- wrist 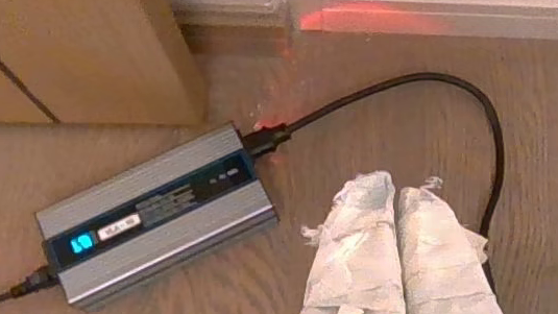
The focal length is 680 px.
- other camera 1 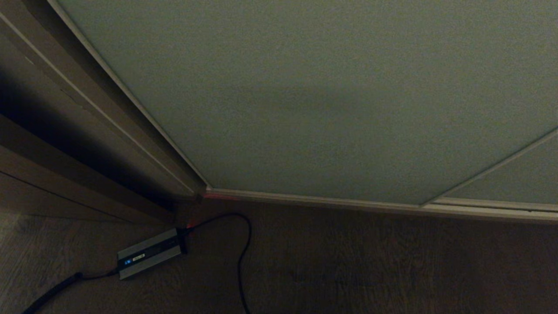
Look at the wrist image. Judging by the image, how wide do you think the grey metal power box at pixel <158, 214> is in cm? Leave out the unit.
11.0
